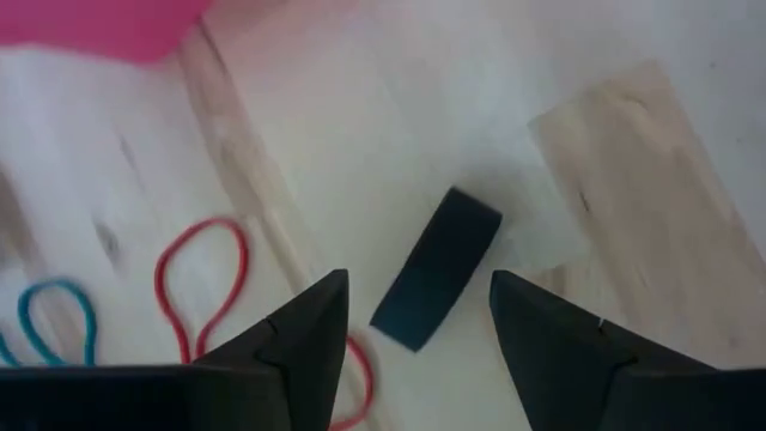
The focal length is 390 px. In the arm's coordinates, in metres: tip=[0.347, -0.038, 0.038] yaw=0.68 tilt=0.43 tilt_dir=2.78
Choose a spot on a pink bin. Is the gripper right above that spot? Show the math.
Pink bin: at (132, 30)
Going straight down, the gripper lands at: (427, 280)
Error right in the picture ≈ -0.101 m
Error up in the picture ≈ 0.085 m
Picture right, in the arm's axes = (cos(yaw), sin(yaw)) = (cos(0.68), sin(0.68)) = (0.778, 0.629)
Picture up, in the arm's axes = (-sin(yaw), cos(yaw)) = (-0.629, 0.778)
Move = error right · picture right + error up · picture up = -0.101 · (0.778, 0.629) + 0.085 · (-0.629, 0.778) = (-0.132, 0.003) m
Target = tip + move = (0.347, -0.038) + (-0.132, 0.003) = (0.215, -0.035) m
Length of the move = √((-0.132)² + 0.003²) = 0.132 m
Lined up (within 0.02 m)? 0.132 ≥ 0.02, so no
